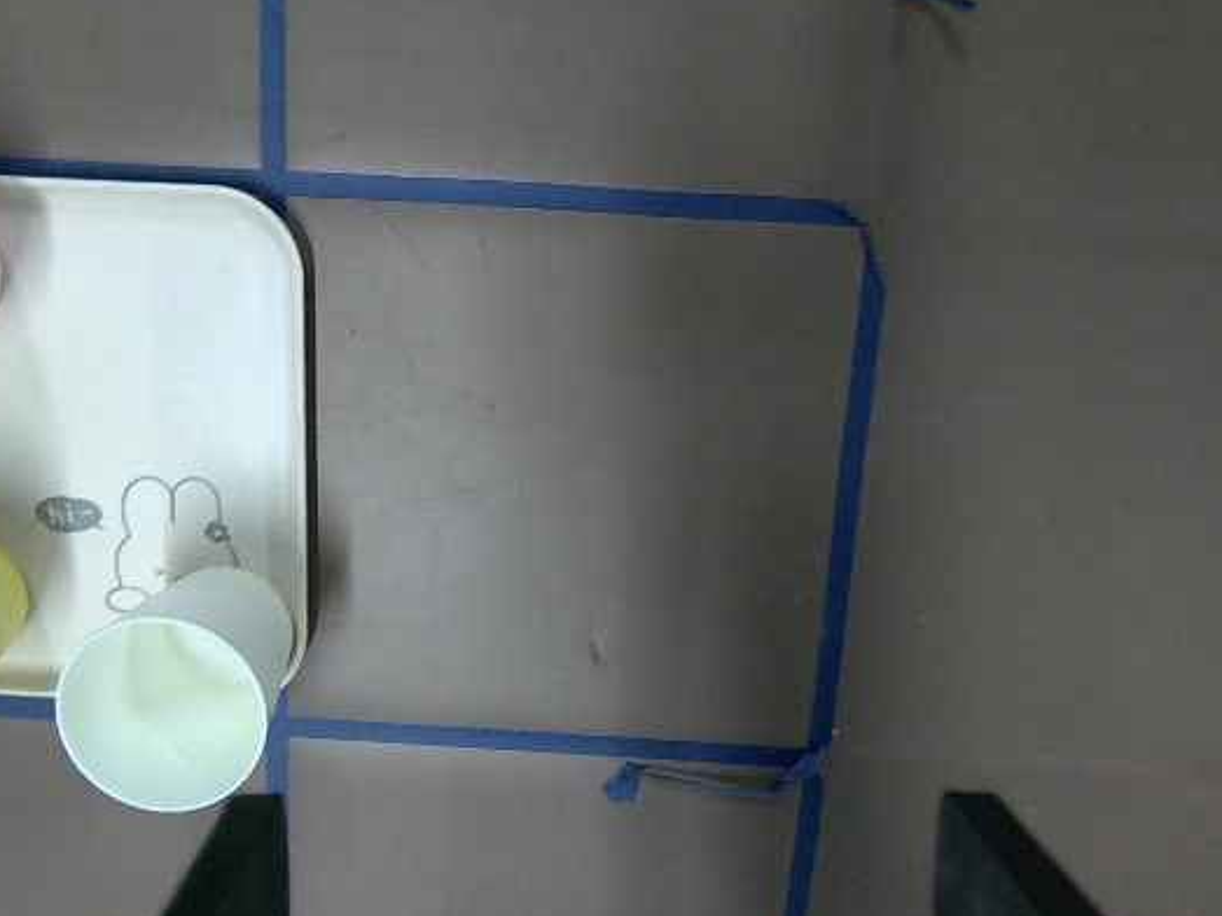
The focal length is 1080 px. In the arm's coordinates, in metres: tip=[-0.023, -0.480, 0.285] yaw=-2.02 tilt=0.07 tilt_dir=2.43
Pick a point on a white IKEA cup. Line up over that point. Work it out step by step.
White IKEA cup: at (167, 697)
Where the gripper would land: (585, 437)
Gap right in the picture ≈ -0.176 m
Gap up in the picture ≈ -0.104 m
Picture right, in the arm's axes = (cos(yaw), sin(yaw)) = (cos(-2.02), sin(-2.02)) = (-0.434, -0.901)
Picture up, in the arm's axes = (-sin(yaw), cos(yaw)) = (0.901, -0.434)
Move = gap right · picture right + gap up · picture up = -0.176 · (-0.434, -0.901) + (-0.104) · (0.901, -0.434) = (-0.017, 0.204) m
Target = tip + move = (-0.023, -0.480) + (-0.017, 0.204) = (-0.040, -0.276) m
Length of the move = √((-0.017)² + 0.204²) = 0.205 m
Lined up before moving (within 0.02 m)? 0.205 ≥ 0.02, so no
